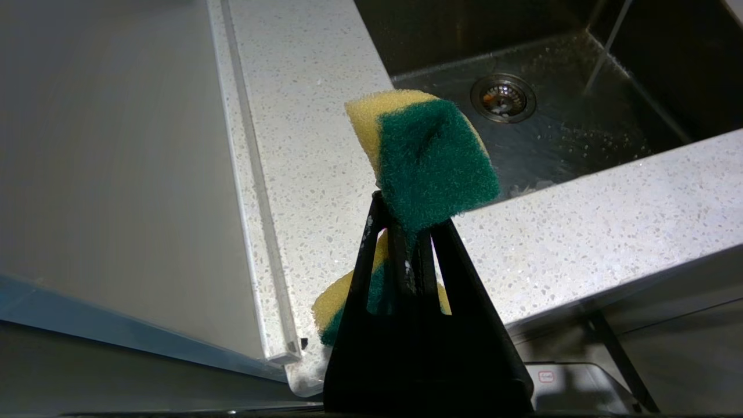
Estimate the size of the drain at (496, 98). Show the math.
Actual size ≈ 11.5 cm
Opposite edges: (471, 98), (535, 98)
Apparent size = 535 − 471 = 64 px
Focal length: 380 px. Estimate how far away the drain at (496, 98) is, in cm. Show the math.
Depth = focal length × actual size / apparent size = 380 × 11.5 / 64 = 68.3 cm
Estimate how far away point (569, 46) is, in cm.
72.1
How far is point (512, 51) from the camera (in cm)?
71.7
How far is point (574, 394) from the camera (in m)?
0.83
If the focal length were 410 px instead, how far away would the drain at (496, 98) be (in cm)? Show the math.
Depth = focal length × actual size / apparent size = 410 × 11.5 / 64 = 73.7 cm
